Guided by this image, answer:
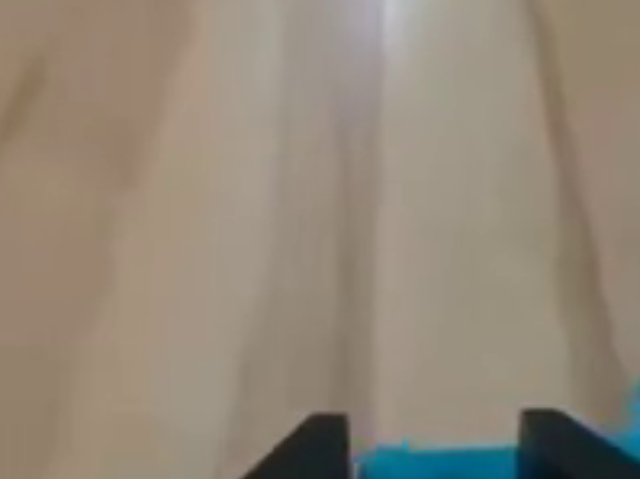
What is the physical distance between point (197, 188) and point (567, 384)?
0.251 ft

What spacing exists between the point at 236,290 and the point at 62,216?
0.106ft

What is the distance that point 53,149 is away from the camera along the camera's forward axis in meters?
0.19

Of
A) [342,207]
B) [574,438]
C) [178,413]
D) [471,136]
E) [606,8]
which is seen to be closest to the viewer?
[574,438]

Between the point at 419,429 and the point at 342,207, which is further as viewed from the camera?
the point at 342,207

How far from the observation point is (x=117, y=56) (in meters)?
0.22

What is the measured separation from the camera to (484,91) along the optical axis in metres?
0.25

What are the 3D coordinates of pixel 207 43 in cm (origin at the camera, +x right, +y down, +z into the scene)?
(-2.5, -4.4, 23.5)

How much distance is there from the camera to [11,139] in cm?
19.1

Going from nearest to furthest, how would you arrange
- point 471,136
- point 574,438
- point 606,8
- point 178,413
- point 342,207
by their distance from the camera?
point 574,438 → point 178,413 → point 342,207 → point 471,136 → point 606,8

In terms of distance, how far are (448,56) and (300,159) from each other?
0.225 ft

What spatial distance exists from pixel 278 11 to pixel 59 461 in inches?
5.62

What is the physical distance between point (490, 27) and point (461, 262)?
102 millimetres

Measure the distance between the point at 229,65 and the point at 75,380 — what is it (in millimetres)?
97

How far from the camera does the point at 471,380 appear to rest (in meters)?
0.18

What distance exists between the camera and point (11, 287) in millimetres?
165

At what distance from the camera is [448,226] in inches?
8.27

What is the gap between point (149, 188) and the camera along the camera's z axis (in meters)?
0.19

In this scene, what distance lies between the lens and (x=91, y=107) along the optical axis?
0.20 metres

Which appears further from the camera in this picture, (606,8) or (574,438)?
(606,8)

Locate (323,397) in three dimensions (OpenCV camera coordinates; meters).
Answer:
(0.001, 0.025, 0.166)

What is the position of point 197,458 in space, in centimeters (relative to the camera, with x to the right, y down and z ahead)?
(-1.8, 3.2, 15.1)
